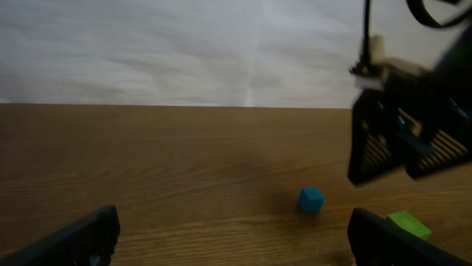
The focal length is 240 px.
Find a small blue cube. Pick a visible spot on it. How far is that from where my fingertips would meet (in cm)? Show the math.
Where the fingertips would meet: pixel (231, 222), depth: about 9.6 cm
Small blue cube: pixel (310, 198), depth: about 35.1 cm
Ahead = object depth - fingertip depth = 35.1 - 9.6 = 25.5 cm
Right of the fingertips: about 11.8 cm
Down from the fingertips: about 6.0 cm
Straight-line distance = sqrt(ahead^2 + right^2 + down^2) = sqrt(25.5^2 + 11.8^2 + 6.0^2) = 28.7 cm
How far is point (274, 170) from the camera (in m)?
0.44
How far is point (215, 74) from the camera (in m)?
0.62
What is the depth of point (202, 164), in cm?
42.9
